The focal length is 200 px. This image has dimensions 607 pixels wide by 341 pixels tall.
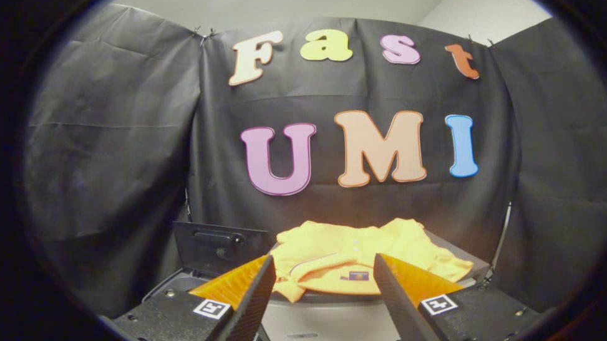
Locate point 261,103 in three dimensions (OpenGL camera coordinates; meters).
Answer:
(-0.174, 0.310, -0.775)

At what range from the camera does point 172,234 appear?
671 mm

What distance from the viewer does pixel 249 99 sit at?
78.4 cm

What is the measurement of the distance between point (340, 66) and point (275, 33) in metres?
0.405

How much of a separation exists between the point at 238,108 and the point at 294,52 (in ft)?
1.213

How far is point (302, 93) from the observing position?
741 mm

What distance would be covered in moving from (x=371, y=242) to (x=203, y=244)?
499 mm

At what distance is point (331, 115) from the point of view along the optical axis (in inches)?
28.25

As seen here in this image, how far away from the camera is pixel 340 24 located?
725 millimetres

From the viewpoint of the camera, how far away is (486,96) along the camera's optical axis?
590 millimetres

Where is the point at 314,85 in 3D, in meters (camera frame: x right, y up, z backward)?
(0.035, 0.382, -0.733)

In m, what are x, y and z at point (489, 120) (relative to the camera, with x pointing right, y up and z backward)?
(0.799, 0.264, -0.589)

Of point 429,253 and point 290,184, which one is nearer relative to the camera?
point 429,253

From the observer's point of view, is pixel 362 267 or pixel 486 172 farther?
pixel 486 172

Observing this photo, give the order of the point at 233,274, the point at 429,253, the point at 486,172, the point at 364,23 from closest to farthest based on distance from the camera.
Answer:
the point at 233,274, the point at 429,253, the point at 486,172, the point at 364,23

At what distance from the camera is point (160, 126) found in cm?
63.9

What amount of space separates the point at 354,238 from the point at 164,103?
2.866 feet

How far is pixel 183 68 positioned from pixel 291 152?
0.711 meters

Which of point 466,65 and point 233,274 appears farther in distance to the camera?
point 466,65

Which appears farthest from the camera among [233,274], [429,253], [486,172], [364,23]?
[364,23]

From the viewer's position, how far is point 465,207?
62.5 cm

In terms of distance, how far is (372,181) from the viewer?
702 millimetres

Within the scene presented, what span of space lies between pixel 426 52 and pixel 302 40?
0.565m
